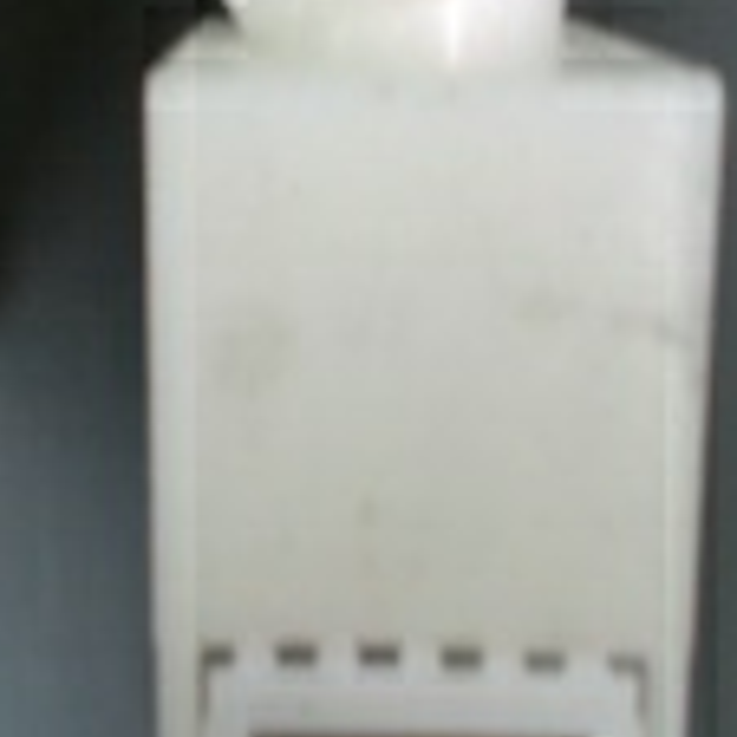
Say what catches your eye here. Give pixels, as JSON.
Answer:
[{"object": "leg", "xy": [420, 361]}]

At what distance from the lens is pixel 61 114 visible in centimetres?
10.9

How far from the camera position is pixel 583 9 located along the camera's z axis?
0.357 ft

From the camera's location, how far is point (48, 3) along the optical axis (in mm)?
107

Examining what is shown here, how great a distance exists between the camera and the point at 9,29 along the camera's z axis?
10.8 cm

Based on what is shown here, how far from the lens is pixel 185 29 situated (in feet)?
0.355

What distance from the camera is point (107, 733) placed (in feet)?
0.383

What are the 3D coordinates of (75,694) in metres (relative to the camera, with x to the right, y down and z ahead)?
(-0.034, 0.021, 0.116)

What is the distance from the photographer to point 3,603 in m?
0.115

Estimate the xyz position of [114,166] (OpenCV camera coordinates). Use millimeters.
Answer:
(-27, -12, 110)

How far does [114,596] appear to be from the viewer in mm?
115
